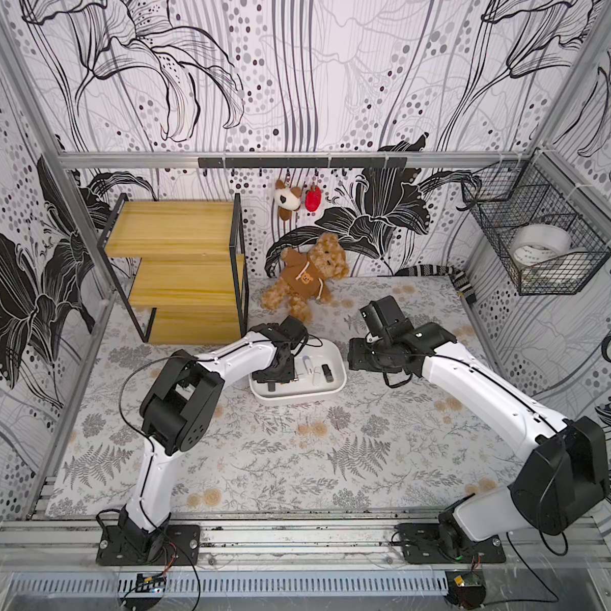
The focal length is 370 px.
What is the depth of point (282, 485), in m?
0.83
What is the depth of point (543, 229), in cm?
74.6
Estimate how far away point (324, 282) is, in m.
1.15
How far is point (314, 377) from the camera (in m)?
1.00
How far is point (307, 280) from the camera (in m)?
1.13
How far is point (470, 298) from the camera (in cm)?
122.5
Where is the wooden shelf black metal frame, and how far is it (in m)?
(190, 253), 0.812 m
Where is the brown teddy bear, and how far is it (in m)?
(304, 279), 1.125 m
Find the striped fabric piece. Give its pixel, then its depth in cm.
(459, 276), 123.2 cm
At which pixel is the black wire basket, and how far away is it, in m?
(551, 235), 0.739 m
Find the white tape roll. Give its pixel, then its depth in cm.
(536, 242), 73.5 cm
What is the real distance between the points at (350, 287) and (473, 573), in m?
0.79
